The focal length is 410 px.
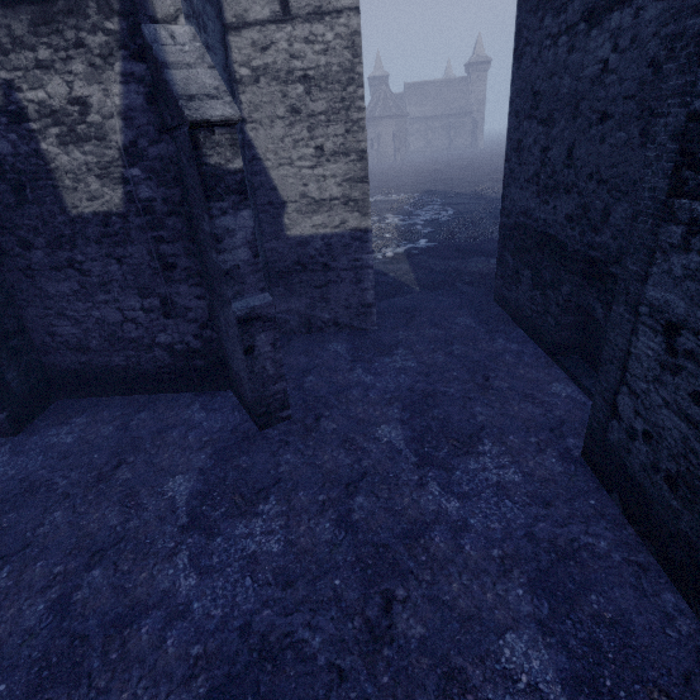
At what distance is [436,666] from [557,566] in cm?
174

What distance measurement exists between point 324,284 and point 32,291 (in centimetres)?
588

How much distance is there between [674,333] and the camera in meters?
4.05

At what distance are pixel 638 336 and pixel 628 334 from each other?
0.17m

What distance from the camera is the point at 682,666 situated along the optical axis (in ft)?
12.5

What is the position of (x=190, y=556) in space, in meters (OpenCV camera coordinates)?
(-1.96, 2.51, 4.99)

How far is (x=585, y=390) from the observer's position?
7.30 meters

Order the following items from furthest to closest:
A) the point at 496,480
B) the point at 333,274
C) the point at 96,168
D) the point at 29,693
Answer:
the point at 333,274
the point at 96,168
the point at 496,480
the point at 29,693

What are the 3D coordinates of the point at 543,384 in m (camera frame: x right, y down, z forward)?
(3.54, 0.61, 7.67)

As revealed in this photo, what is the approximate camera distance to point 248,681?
3.84 meters

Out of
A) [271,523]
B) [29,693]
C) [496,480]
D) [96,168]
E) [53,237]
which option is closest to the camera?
[29,693]

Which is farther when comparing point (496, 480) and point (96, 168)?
point (96, 168)

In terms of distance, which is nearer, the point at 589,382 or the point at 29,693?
the point at 29,693

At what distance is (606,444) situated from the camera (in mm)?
5370

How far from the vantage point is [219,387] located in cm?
821

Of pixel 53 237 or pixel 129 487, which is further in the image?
pixel 53 237

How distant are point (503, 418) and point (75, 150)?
817 cm

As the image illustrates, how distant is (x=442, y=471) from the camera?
595 cm

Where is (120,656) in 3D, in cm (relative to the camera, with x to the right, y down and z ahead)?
(-228, 303, 407)

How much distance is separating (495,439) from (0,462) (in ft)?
27.0

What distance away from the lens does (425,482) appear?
5.79 m

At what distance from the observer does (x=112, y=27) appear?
535 centimetres

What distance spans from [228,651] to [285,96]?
29.0ft
